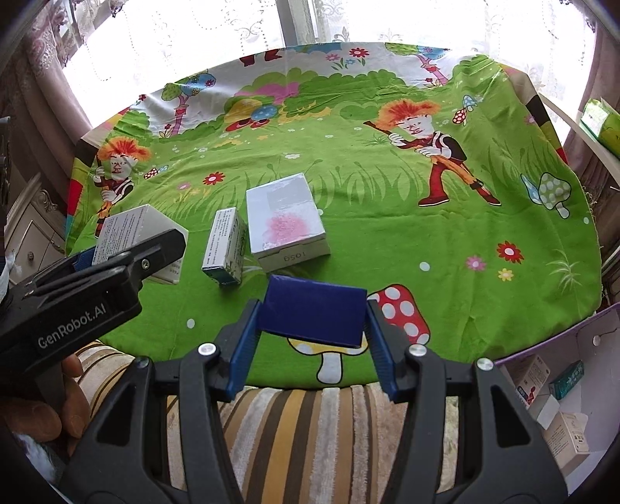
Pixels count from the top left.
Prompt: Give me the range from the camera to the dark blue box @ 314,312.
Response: The distance between the lens and the dark blue box @ 314,312 is 0.103 m.

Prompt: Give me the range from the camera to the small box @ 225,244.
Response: The distance between the lens and the small box @ 225,244 is 0.209 m.

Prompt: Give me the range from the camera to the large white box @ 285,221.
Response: The distance between the lens and the large white box @ 285,221 is 0.212 m.

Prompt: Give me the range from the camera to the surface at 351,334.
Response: The distance between the lens and the surface at 351,334 is 0.098 m.

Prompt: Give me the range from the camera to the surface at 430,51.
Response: The distance between the lens and the surface at 430,51 is 0.387 m.

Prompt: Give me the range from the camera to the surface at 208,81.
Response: The distance between the lens and the surface at 208,81 is 0.460 m.

